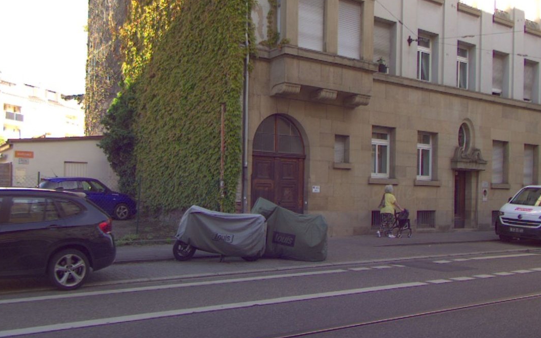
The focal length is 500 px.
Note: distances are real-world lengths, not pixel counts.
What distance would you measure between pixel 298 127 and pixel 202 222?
21.0 ft

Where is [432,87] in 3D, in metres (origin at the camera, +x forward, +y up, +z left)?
(19.81, 2.92, -5.98)

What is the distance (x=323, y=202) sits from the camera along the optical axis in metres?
16.4

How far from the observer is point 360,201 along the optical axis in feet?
57.4

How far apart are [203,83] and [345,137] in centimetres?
505

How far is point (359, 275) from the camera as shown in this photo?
933 cm

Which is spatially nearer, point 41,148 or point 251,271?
point 251,271

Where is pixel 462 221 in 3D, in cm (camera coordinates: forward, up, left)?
(2151, -210, -773)

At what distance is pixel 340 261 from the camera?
1136cm

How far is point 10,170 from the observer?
20.2 meters

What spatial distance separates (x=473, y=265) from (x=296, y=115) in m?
6.81

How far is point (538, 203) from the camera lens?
17230 mm

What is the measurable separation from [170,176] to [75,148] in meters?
7.30

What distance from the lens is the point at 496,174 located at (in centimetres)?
2297

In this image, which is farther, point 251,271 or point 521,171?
point 521,171

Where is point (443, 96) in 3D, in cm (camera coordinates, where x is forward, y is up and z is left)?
(2028, 266, -654)

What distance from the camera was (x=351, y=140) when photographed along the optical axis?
17.3 m

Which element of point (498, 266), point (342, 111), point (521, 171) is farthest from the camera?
point (521, 171)

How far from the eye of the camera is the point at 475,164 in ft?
69.3

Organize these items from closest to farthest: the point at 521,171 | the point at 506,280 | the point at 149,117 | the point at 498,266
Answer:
1. the point at 506,280
2. the point at 498,266
3. the point at 149,117
4. the point at 521,171

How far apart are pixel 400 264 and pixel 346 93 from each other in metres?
6.98

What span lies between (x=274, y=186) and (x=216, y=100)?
3.09 meters
